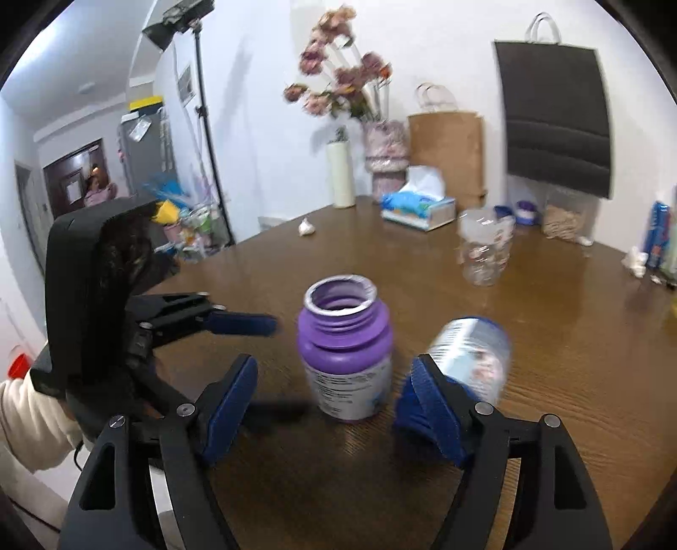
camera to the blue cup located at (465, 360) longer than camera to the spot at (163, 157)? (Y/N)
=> N
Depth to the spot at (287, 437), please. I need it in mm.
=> The camera is 169 mm from the spot at (287, 437).
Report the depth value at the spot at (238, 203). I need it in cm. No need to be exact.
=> Roughly 148 cm from the viewpoint.
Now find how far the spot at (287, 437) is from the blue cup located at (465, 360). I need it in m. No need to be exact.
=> roughly 0.14 m
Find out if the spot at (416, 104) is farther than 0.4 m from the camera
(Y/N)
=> Y
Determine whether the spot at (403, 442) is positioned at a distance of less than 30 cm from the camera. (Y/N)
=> Y
